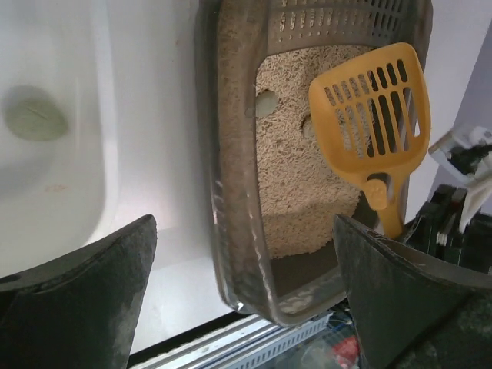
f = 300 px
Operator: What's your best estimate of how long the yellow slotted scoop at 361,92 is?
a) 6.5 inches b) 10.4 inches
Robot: a) 6.5 inches
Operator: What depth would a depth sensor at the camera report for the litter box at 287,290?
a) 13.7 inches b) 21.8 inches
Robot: a) 13.7 inches
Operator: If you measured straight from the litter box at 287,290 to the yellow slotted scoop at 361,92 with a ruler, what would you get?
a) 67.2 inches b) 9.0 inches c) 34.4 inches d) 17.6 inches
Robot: b) 9.0 inches
